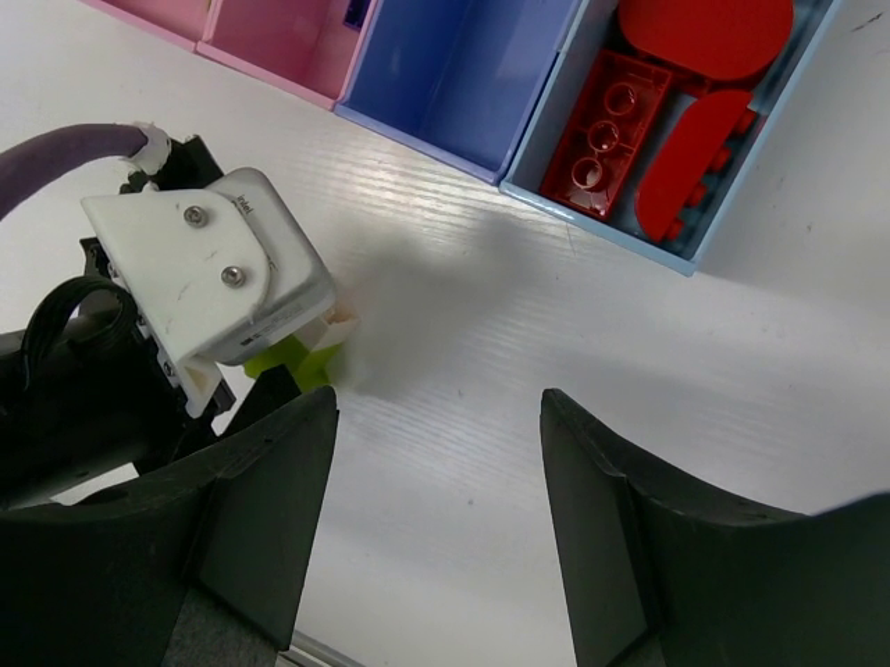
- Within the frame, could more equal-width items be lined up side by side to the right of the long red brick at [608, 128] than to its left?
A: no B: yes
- A
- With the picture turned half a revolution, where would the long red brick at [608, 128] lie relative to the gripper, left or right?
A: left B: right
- A
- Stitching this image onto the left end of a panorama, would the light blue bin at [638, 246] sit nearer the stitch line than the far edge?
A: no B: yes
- B
